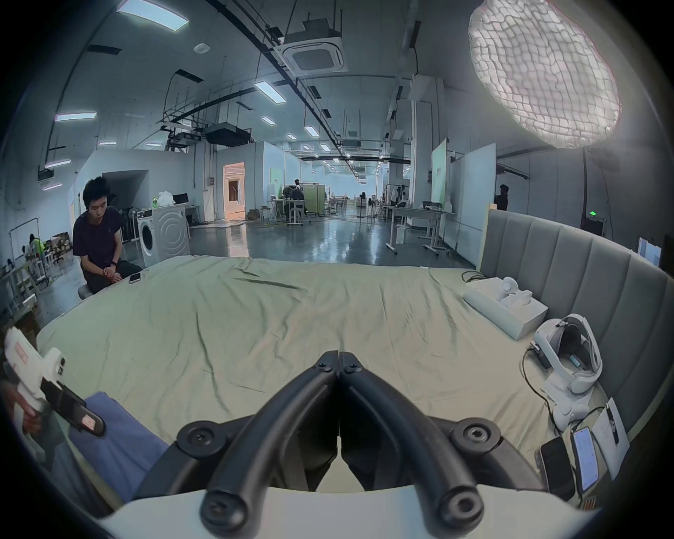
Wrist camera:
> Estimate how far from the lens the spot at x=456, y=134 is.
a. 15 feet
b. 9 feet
a.
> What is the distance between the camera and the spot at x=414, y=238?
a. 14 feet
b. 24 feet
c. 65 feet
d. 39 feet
a.
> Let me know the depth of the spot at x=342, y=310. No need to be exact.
2 feet
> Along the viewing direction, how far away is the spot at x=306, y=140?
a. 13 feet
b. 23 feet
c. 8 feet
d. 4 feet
b.
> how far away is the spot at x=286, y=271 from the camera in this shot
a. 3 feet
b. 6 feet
a.
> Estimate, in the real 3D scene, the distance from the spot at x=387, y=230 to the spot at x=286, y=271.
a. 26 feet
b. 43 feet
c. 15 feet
c.
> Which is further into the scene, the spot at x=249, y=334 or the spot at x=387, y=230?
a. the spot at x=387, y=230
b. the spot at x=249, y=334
a.
